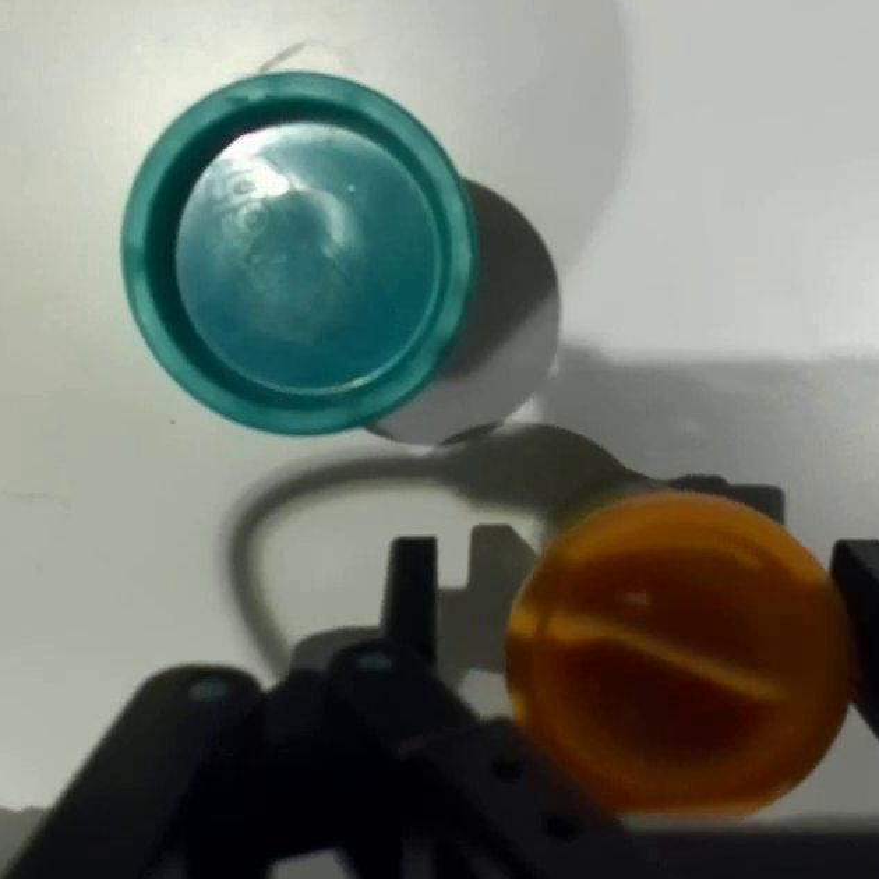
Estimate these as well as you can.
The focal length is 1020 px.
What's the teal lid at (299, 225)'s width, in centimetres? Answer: 5.0 cm
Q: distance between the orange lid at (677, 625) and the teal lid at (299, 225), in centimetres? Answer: 8.0 cm
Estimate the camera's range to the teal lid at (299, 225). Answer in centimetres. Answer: 14.8 cm
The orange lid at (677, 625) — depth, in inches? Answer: 5.9 in
